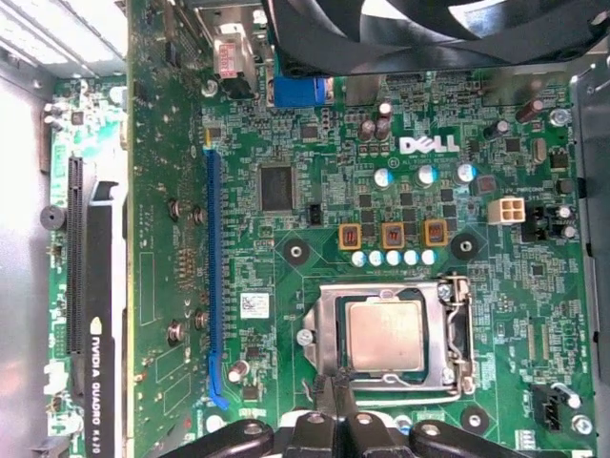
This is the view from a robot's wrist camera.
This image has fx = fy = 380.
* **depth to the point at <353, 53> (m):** 0.117
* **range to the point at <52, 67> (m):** 0.176
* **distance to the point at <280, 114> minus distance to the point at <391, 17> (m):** 0.066
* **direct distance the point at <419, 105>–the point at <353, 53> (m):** 0.067
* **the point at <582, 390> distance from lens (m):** 0.160
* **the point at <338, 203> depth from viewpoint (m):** 0.172
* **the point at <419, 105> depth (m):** 0.172
